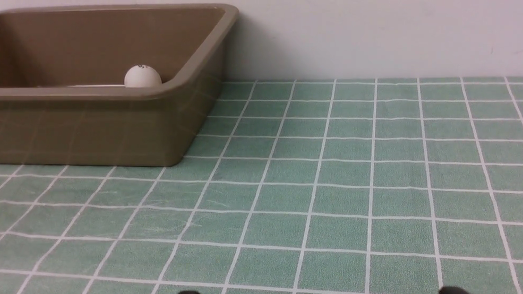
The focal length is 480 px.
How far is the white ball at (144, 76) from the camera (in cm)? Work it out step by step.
Physical size ≈ 3.6 cm
Edge pixels: (125, 76), (159, 76)
Size in the image = 159 - 125 = 34 px
Depth = focal length * physical size / size in the image = 480 * 3.6 / 34 = 50.8 cm
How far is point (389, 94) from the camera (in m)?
0.543
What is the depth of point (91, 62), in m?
0.581
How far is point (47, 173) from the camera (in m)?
0.458
